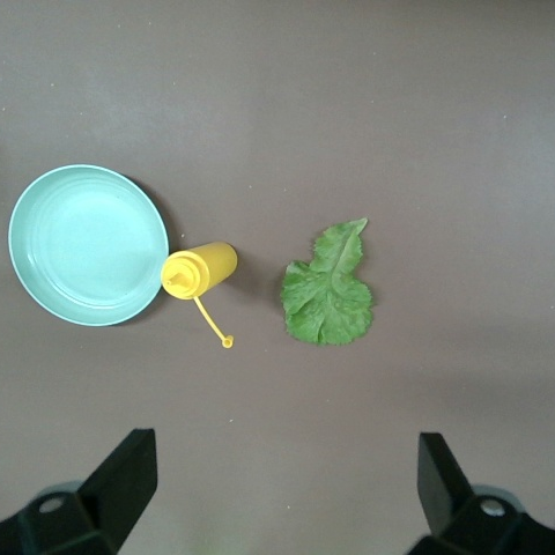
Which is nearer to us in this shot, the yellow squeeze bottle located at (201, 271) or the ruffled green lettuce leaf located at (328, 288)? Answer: yellow squeeze bottle
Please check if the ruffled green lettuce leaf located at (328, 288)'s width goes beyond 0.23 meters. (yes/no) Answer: no
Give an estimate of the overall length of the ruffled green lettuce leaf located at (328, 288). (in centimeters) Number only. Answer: 14
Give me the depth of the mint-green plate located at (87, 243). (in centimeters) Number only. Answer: 56
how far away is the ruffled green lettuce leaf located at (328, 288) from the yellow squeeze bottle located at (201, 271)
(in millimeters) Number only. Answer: 185
